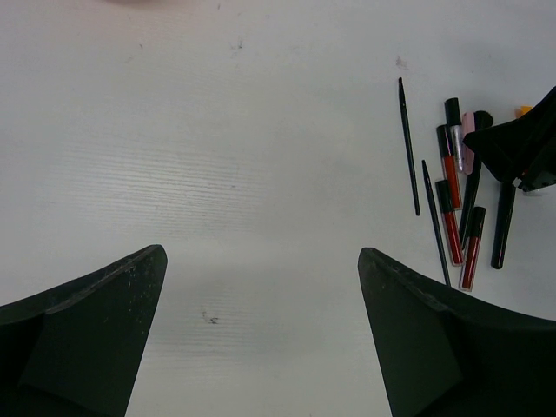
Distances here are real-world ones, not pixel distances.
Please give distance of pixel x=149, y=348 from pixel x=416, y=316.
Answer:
roughly 11.0 in
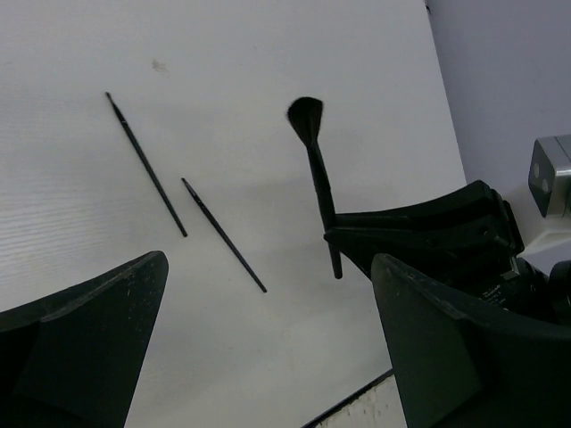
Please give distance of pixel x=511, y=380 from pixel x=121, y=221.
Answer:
roughly 13.1 in
